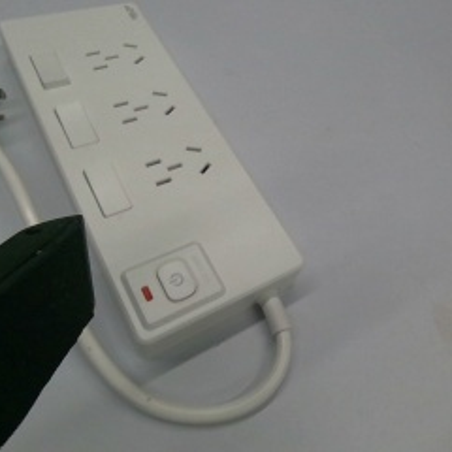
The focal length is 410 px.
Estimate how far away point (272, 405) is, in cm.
18.3
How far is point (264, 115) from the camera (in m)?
0.266
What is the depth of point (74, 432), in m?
0.165
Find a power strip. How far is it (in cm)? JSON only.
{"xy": [196, 251], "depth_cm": 18.7}
